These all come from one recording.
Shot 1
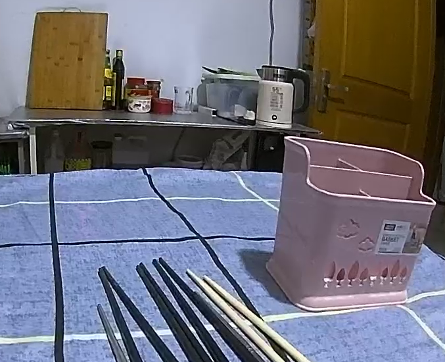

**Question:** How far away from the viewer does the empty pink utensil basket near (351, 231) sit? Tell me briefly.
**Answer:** Roughly 34.6cm.

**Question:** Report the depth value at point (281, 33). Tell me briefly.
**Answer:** Estimated at 196.3cm.

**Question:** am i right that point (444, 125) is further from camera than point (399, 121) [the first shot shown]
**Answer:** Yes.

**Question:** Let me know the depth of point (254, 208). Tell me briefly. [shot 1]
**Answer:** 61.3cm or so.

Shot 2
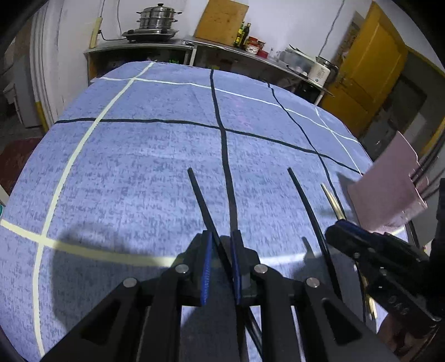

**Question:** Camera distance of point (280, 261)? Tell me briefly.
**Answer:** Somewhere near 13.0cm.

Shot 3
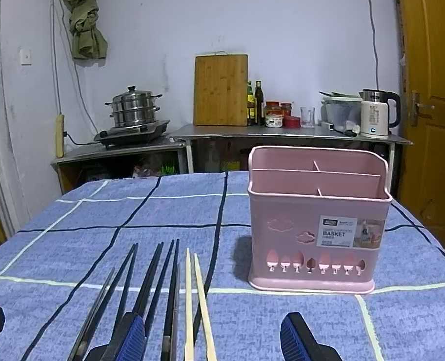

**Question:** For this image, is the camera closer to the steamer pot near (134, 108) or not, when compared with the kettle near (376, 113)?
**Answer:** No.

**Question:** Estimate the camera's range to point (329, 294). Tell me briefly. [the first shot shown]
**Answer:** Around 36.0cm.

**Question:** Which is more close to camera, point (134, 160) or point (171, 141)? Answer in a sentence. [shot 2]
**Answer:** The nearer one is point (134, 160).

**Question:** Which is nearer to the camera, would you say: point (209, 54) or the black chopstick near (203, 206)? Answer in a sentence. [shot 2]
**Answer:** It looks like the black chopstick near (203, 206) is nearer.

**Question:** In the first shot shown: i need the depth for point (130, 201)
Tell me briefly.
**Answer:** Around 57.0cm.

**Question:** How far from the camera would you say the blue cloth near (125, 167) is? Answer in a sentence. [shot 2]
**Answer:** Its depth is about 13.8cm.

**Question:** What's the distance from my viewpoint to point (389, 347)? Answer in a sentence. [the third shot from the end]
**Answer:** Its depth is about 30.8cm.

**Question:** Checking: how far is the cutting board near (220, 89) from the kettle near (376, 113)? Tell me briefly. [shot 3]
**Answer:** ~86.8cm

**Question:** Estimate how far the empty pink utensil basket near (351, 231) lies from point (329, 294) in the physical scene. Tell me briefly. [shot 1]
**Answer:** Roughly 6.3cm in a straight line.

